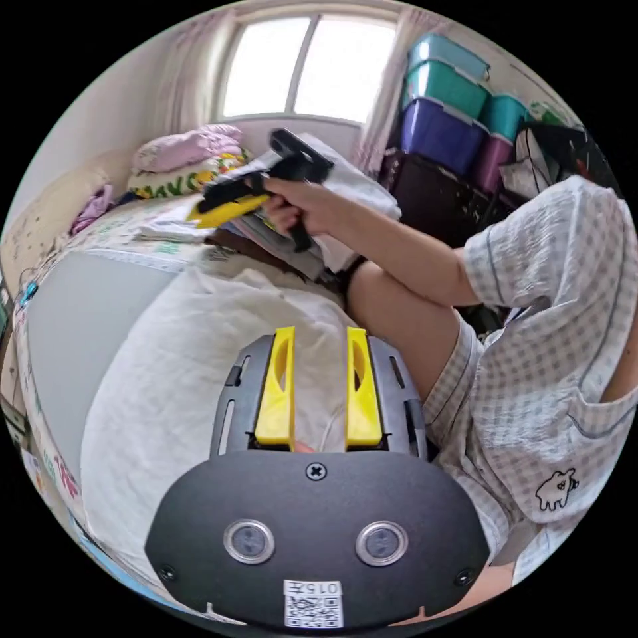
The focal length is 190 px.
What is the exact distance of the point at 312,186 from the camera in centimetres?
20.8

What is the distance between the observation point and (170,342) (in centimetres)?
20.4

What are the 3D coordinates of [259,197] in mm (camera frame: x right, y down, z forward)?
(-82, -168, 204)

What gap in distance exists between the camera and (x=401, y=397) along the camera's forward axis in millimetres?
75

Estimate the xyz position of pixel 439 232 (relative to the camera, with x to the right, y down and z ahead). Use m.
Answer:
(0.675, -0.534, 0.868)

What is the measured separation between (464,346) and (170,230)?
847 millimetres

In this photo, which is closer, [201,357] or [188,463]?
[188,463]

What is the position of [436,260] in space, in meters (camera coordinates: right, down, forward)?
(0.169, -0.095, 0.235)

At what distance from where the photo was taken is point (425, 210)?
2.680 ft

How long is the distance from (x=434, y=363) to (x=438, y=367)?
0.011 m

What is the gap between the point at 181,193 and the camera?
2.770 feet

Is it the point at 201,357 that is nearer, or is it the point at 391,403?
the point at 391,403

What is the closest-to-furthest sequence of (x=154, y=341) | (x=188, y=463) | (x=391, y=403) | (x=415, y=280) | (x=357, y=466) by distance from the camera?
(x=357, y=466)
(x=391, y=403)
(x=188, y=463)
(x=154, y=341)
(x=415, y=280)

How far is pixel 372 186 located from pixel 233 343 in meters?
0.479

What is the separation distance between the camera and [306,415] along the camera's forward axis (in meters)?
0.203

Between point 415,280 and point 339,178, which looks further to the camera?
point 339,178

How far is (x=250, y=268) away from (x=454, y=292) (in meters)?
0.417

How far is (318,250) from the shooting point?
35.5 cm

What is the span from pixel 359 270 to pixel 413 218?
824 mm

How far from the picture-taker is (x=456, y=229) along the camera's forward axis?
2.692 ft

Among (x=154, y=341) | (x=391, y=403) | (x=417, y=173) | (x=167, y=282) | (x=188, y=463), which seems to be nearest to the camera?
(x=391, y=403)

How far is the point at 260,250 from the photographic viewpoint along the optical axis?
1.402 ft
